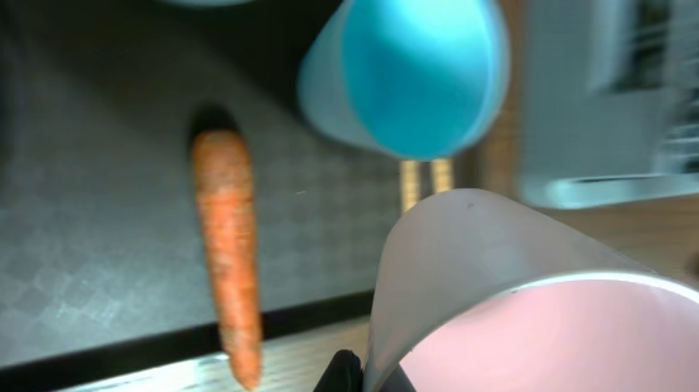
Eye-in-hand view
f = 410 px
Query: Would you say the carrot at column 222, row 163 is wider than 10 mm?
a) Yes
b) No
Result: a)
